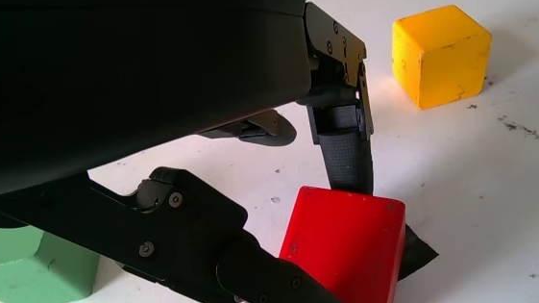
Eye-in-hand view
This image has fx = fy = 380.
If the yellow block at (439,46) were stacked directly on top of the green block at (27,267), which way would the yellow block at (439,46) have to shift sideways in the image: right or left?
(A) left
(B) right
A
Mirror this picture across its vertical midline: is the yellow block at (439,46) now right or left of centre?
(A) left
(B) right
A
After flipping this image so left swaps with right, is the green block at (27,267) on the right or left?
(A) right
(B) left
A
